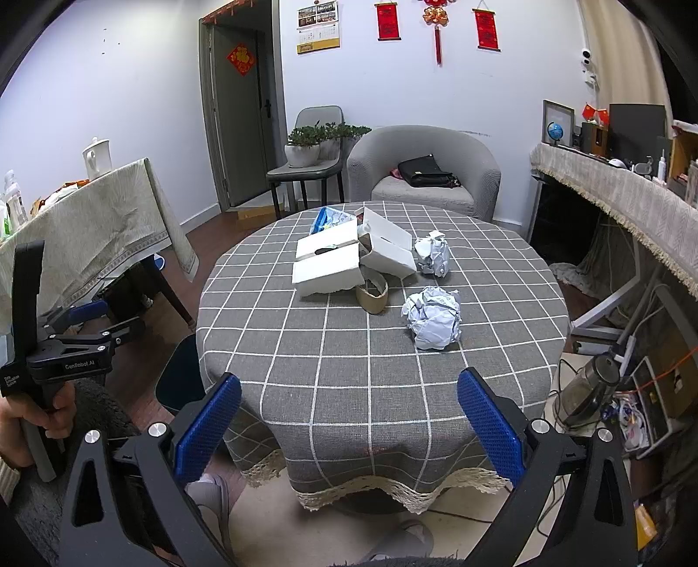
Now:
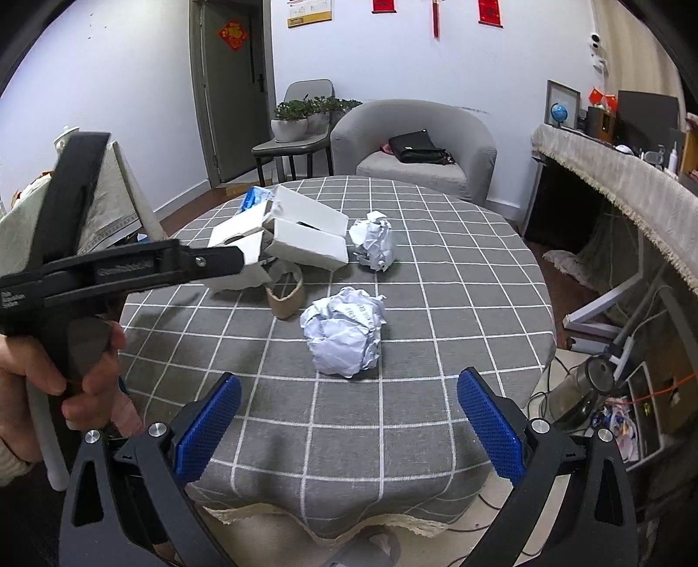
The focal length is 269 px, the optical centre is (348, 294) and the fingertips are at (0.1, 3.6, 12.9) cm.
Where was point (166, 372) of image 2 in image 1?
[275, 362]
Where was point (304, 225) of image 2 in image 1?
[385, 240]
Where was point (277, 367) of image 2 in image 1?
[382, 349]
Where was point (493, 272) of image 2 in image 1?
[519, 277]
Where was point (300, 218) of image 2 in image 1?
[381, 234]
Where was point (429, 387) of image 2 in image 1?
[495, 353]
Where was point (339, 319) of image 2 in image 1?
[434, 305]
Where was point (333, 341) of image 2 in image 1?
[433, 321]
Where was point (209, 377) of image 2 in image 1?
[323, 362]
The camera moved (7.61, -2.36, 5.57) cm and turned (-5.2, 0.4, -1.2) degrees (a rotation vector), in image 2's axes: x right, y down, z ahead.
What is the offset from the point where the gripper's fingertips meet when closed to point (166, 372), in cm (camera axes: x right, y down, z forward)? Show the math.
Match in image 1: (275, 362)
Lens distortion: too large to triangulate
Depth ≈ 16.7 cm
Right of the camera ≈ -14.2 cm
Down from the camera ≈ 6.1 cm
Offset = (right, down, depth) − fingertips = (-14.2, 6.1, 16.7) − (0.1, 3.6, 12.9) = (-14.3, 2.5, 3.8) cm
Between the fingers? no
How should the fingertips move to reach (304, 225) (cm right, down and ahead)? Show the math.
Match in image 1: (385, 240)
Lens distortion: small
Corrected for the turn = (385, 240) rotated by (5.2, -0.4, 1.2) degrees = (385, 215)
Parallax in x = 385 − 304 = 81 px
Pixels from centre = 385 − 348 = 37 px
Depth = (focal length × move right − pixels from centre × move ahead) ÷ parallax = (269 × 7.61 − 37 × 5.57) ÷ 81 = (2047.09 − 206.09) ÷ 81 = 1841 ÷ 81 = 22.7 cm
Right of the camera ≈ -3.8 cm
Down from the camera ≈ -6.0 cm
Offset = (right, down, depth) − fingertips = (-3.8, -6.0, 22.7) − (0.1, 3.6, 12.9) = (-3.9, -9.6, 9.8) cm
Between the fingers? no
